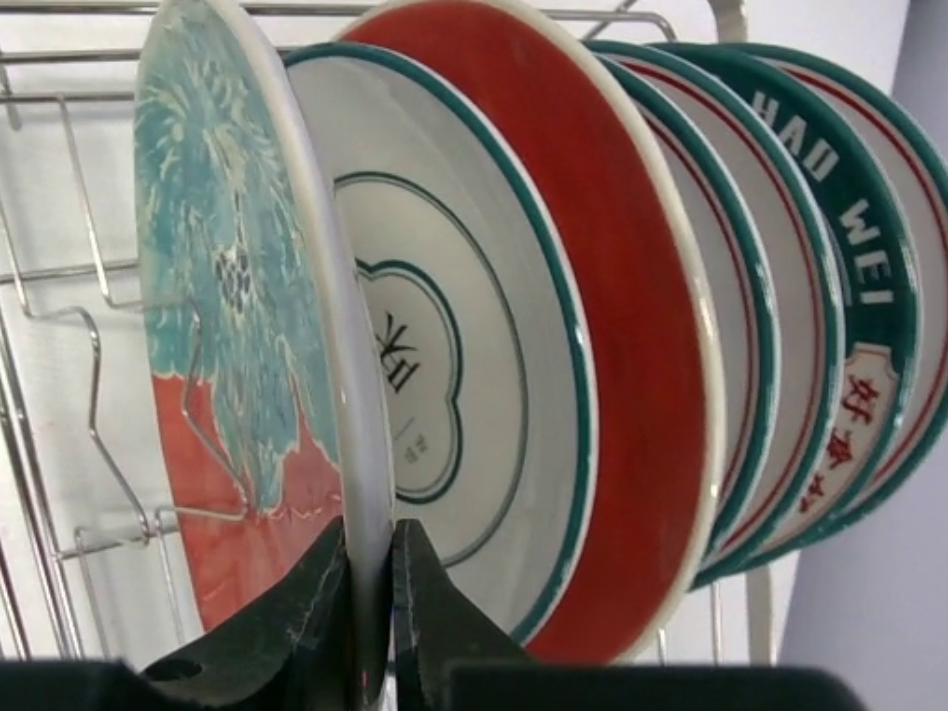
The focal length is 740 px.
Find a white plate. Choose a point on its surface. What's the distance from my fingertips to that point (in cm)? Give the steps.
Where the fingertips would meet: pixel (375, 537), depth ~ 14.9 cm
White plate: pixel (465, 269), depth ~ 20.2 cm
Ahead = object depth - fingertip depth = 20.2 - 14.9 = 5.3 cm
Right of the fingertips ~ 2.3 cm
Down from the fingertips ~ -6.7 cm
Distance = sqrt(ahead**2 + right**2 + down**2) = sqrt(5.3**2 + 2.3**2 + (-6.7)**2) = 8.8 cm
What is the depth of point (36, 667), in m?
0.034
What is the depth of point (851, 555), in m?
0.519
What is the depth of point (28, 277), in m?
0.290
